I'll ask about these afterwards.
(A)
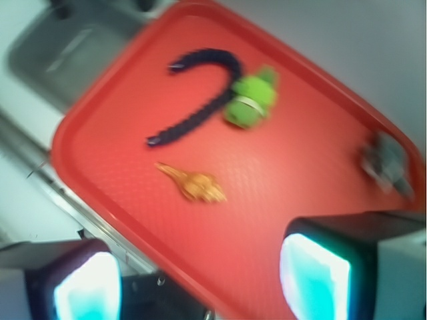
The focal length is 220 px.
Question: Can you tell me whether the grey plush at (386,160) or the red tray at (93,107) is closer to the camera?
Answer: The grey plush.

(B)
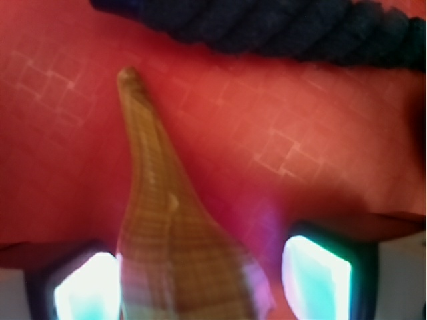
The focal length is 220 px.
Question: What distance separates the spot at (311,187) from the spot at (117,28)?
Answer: 0.083 meters.

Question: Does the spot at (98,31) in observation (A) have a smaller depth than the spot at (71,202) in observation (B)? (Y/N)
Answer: N.

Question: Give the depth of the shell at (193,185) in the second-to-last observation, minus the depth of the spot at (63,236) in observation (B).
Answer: 0.155 meters.

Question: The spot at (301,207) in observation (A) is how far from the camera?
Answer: 0.249 meters.

